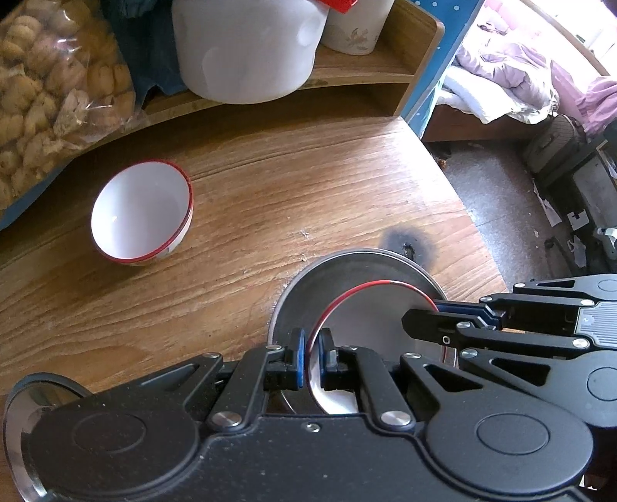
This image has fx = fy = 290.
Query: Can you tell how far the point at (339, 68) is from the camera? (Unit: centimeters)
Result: The camera is 23.4 cm from the point at (339, 68).
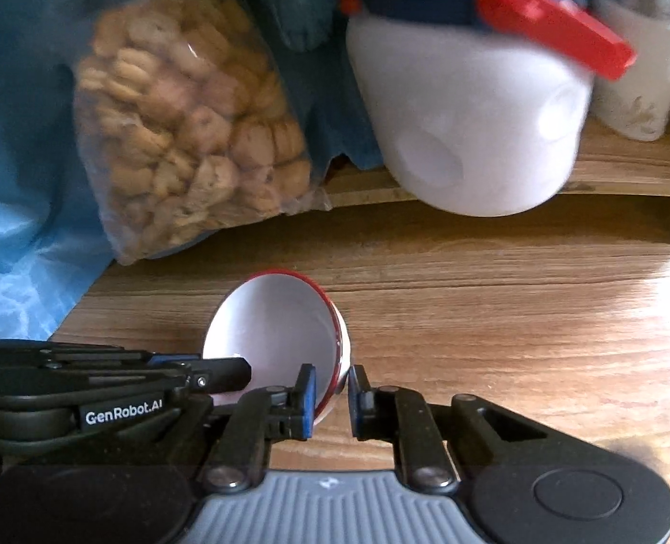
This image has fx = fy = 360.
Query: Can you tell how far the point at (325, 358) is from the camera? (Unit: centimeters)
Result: The camera is 15.5 cm from the point at (325, 358).
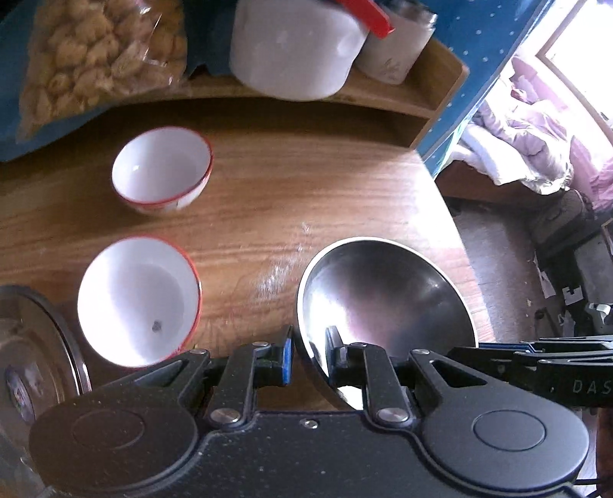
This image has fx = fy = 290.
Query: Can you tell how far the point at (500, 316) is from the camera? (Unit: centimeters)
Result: The camera is 124.9 cm from the point at (500, 316).
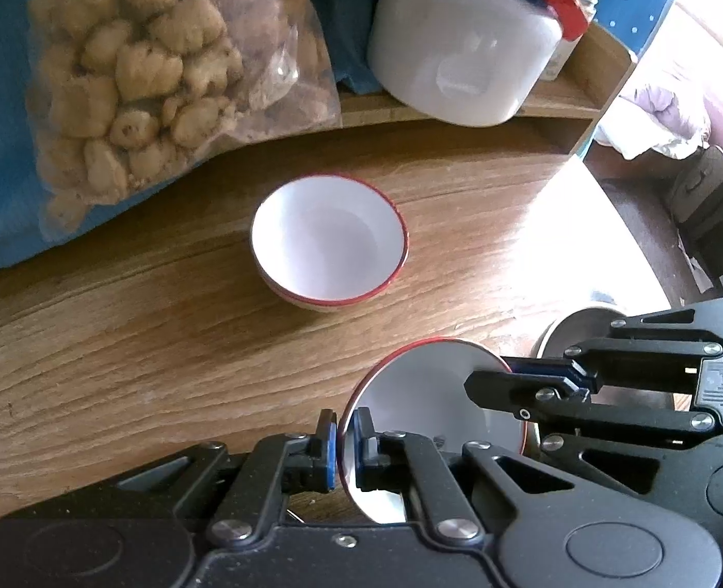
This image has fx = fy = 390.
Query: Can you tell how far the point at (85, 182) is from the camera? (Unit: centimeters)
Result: The camera is 13.8 cm from the point at (85, 182).
